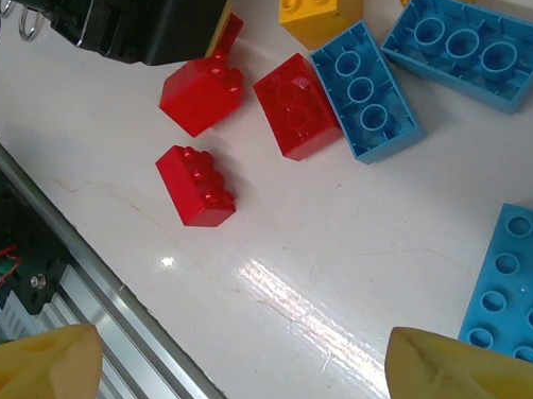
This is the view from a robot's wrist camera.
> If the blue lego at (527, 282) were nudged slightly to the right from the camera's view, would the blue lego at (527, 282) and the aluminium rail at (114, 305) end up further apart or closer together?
further apart
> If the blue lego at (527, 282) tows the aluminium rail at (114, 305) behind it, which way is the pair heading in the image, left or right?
right
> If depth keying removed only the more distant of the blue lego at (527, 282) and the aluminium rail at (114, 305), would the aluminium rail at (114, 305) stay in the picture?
no
